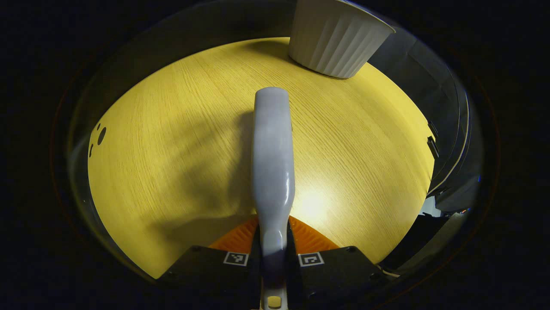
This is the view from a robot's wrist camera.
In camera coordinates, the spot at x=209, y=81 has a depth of two hundred fourteen millimetres.
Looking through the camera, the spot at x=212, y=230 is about one hundred forty-two millimetres away.
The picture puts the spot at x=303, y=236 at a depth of one hundred two millimetres.
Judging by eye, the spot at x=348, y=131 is two hundred eighteen millimetres from the camera.
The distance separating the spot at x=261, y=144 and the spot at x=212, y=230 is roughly one hundred forty-one millimetres.
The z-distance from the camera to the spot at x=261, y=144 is one hundred fifteen millimetres.
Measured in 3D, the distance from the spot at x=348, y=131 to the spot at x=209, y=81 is two hundred eighty-nine millimetres.
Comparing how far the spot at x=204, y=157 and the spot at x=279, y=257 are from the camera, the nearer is the spot at x=279, y=257.
